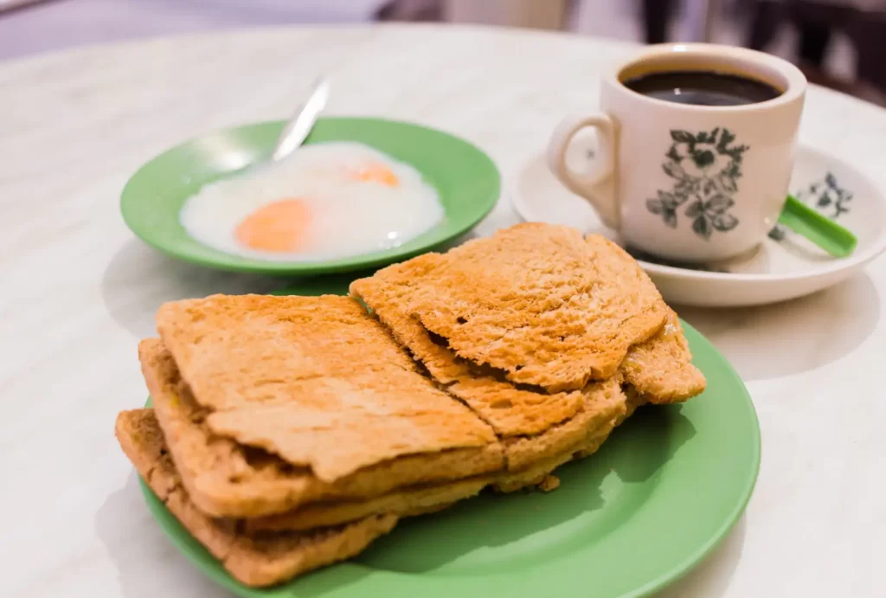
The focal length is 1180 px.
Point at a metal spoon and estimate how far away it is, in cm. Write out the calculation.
Position in the image: (301, 121)
Opposite edges: (274, 161), (328, 80)
Size in the image = sqrt((328 - 274)**2 + (161 - 80)**2) = 97 px
Actual size ~ 4.5 cm
Depth = focal length * actual size / size in the image = 1180 * 4.5 / 97 = 54.7 cm
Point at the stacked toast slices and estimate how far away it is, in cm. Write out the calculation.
Position in the image: (395, 393)
Opposite edges: (138, 468), (674, 317)
Size in the image = sqrt((674 - 138)**2 + (468 - 317)**2) = 557 px
Actual size ~ 17.0 cm
Depth = focal length * actual size / size in the image = 1180 * 17.0 / 557 = 36.0 cm
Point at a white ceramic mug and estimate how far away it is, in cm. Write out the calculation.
Position in the image: (688, 155)
Opposite edges: (570, 189), (799, 123)
Size in the image = sqrt((799 - 570)**2 + (189 - 123)**2) = 238 px
Actual size ~ 9.0 cm
Depth = focal length * actual size / size in the image = 1180 * 9.0 / 238 = 44.6 cm
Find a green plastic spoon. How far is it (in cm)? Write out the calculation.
Position in the image: (817, 228)
Opposite edges: (783, 208), (854, 250)
Size in the image = sqrt((854 - 783)**2 + (250 - 208)**2) = 82 px
Actual size ~ 3.3 cm
Depth = focal length * actual size / size in the image = 1180 * 3.3 / 82 = 47.5 cm
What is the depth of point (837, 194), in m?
0.488
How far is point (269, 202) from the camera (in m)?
0.495
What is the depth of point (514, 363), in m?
0.367
